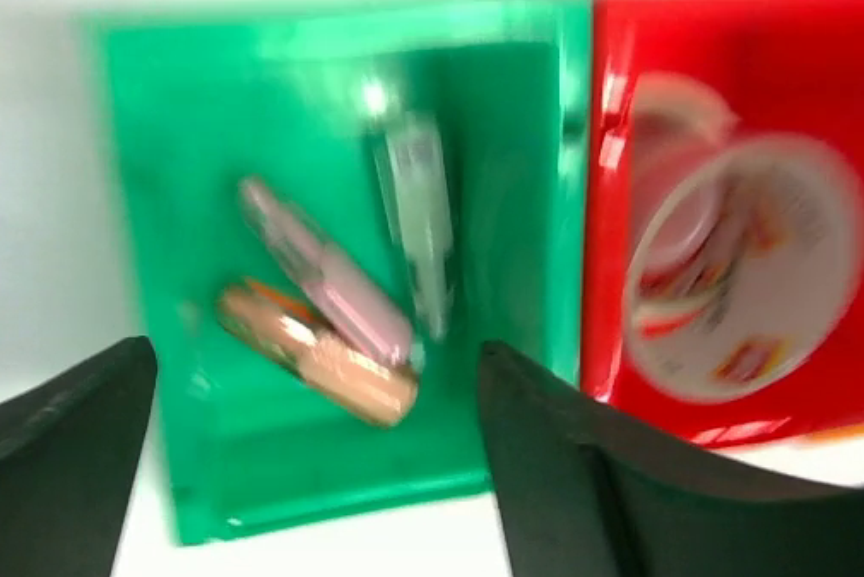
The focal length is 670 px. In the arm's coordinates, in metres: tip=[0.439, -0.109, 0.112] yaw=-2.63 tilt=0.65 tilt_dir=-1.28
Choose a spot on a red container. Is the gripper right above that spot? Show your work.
Red container: at (781, 33)
Spot straight below the gripper: (280, 260)
Error right in the image ≈ 0.184 m
Error up in the image ≈ 0.078 m
Image right, in the arm's axes = (cos(yaw), sin(yaw)) = (cos(-2.63), sin(-2.63)) = (-0.872, -0.490)
Image up, in the arm's axes = (-sin(yaw), cos(yaw)) = (0.490, -0.872)
Move = error right × image right + error up × image up = 0.184 × (-0.872, -0.490) + 0.078 × (0.490, -0.872) = (-0.122, -0.158) m
Goal = tip + move = (0.439, -0.109) + (-0.122, -0.158) = (0.317, -0.267) m
Length of the move = √((-0.122)² + (-0.158)²) = 0.200 m
Lined up (within 0.02 m)? 0.200 ≥ 0.02, so no
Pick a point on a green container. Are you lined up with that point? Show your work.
Green container: at (221, 96)
Spot straight below the gripper: (280, 260)
Error right in the image ≈ -0.018 m
Error up in the image ≈ 0.056 m
Image right, in the arm's axes = (cos(yaw), sin(yaw)) = (cos(-2.63), sin(-2.63)) = (-0.872, -0.490)
Image up, in the arm's axes = (-sin(yaw), cos(yaw)) = (0.490, -0.872)
Move = error right × image right + error up × image up = -0.018 × (-0.872, -0.490) + 0.056 × (0.490, -0.872) = (0.043, -0.040) m
Goal = tip + move = (0.439, -0.109) + (0.043, -0.040) = (0.482, -0.149) m
Length of the move = √(0.043² + (-0.040)²) = 0.059 m
Lined up (within 0.02 m)? 0.059 ≥ 0.02, so no
